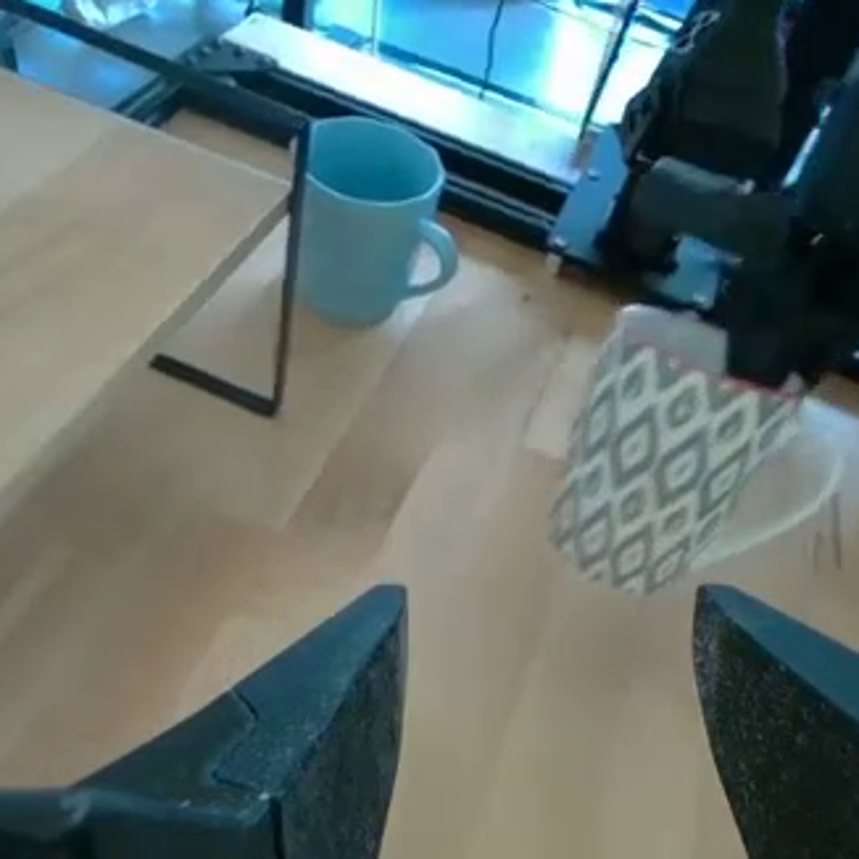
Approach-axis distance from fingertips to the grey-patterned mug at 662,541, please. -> approximately 23.7 cm
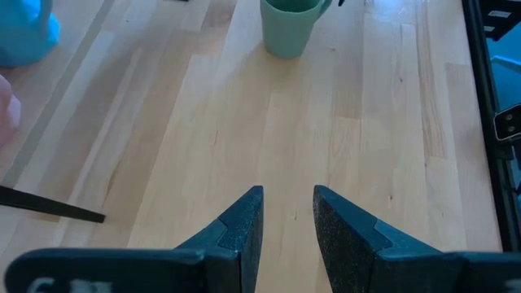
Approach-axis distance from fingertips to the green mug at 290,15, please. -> approximately 29.6 cm
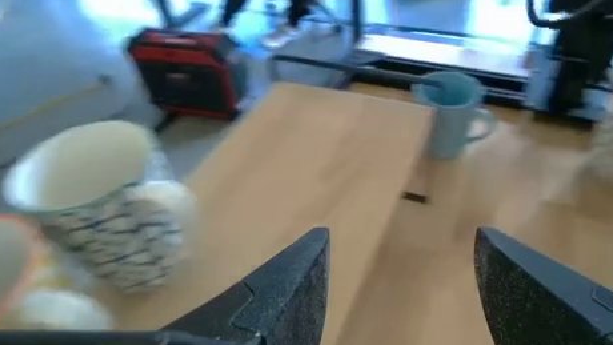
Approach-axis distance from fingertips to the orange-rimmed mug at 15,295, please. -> approximately 6.9 cm
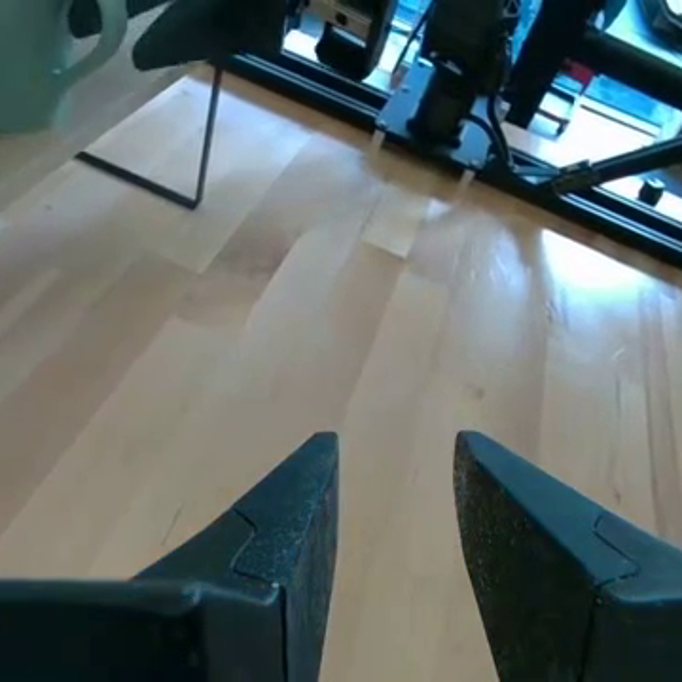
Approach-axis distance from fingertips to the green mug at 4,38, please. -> approximately 17.9 cm
